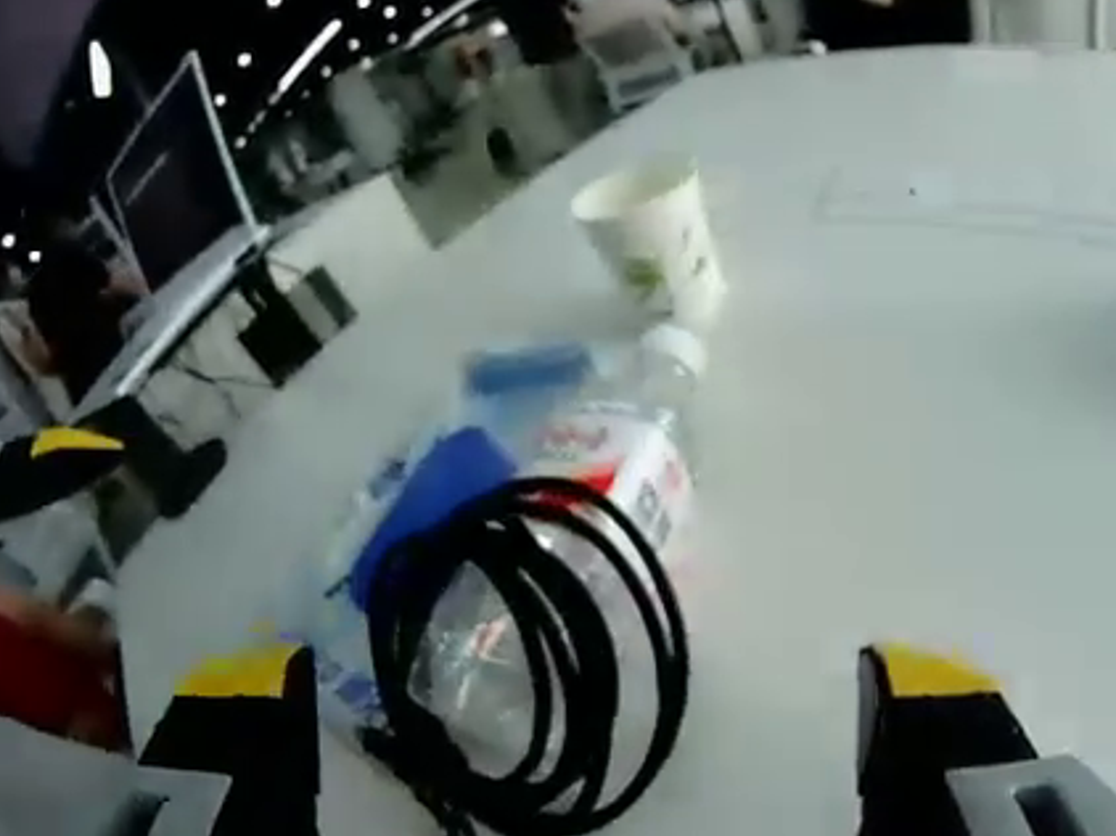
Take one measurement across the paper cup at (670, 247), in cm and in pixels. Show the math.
Real span ≈ 5.7 cm
Endpoints: (605, 263), (713, 237)
Span in pixels = √((713 - 605)² + (263 - 237)²) = 111 px
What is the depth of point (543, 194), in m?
0.63
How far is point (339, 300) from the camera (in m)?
1.81
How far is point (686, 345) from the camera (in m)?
0.23
